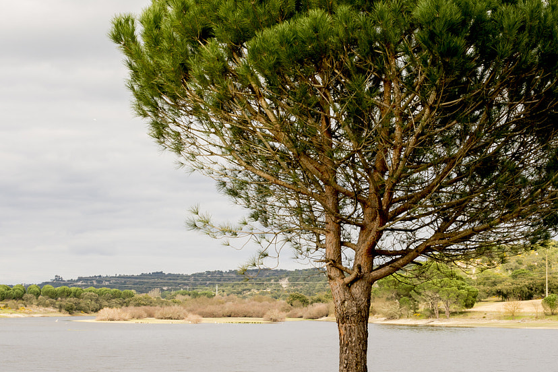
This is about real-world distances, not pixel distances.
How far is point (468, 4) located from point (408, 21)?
0.92 m

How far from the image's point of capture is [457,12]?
407 inches

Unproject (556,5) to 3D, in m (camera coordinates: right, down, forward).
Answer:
(4.61, -3.01, 11.63)

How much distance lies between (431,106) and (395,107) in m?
0.58

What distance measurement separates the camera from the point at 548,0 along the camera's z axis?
12.0 m

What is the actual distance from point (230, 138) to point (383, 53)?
11.6 feet

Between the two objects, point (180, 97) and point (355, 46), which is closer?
point (355, 46)

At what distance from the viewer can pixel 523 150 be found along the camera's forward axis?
1249cm

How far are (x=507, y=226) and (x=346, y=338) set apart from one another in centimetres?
378

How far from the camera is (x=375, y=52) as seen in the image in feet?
37.2

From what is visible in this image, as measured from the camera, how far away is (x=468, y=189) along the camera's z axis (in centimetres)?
1271

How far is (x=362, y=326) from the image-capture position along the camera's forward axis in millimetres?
13768

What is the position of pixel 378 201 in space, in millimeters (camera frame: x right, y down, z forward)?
(1876, 296, 13229)

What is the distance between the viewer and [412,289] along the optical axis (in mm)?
15843

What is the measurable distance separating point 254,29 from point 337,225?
4317 millimetres

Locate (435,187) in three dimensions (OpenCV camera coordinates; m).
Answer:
(2.83, 0.03, 12.62)

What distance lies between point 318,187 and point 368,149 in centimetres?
204

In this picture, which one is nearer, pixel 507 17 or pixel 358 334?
pixel 507 17

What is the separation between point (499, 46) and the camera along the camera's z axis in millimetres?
10669

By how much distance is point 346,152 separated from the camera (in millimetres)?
12252

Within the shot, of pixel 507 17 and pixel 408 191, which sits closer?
pixel 507 17
